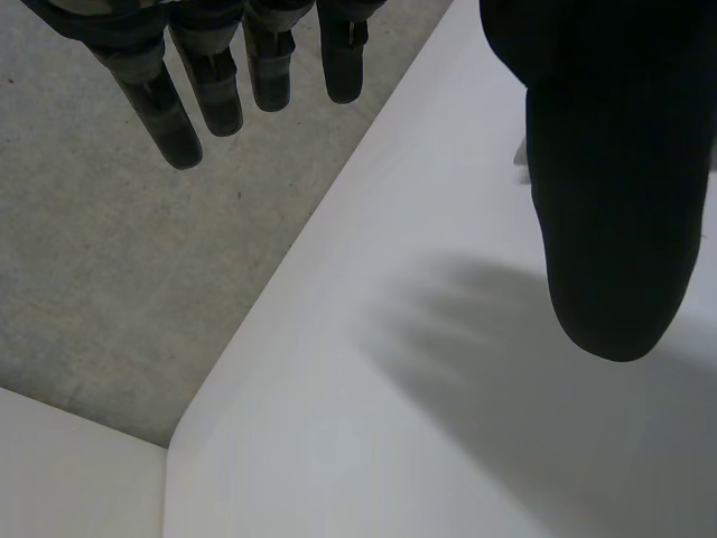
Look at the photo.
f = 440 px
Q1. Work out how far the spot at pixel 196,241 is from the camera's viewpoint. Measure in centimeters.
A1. Approx. 59.5 cm.

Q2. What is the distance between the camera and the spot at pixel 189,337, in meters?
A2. Approx. 0.616 m.

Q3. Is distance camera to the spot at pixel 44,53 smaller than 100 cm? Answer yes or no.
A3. Yes.

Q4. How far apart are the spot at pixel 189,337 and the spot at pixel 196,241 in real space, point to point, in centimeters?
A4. Approx. 13.6 cm.

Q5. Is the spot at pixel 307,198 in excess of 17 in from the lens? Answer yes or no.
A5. Yes.

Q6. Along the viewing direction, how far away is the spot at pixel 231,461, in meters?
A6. Approx. 0.402 m.

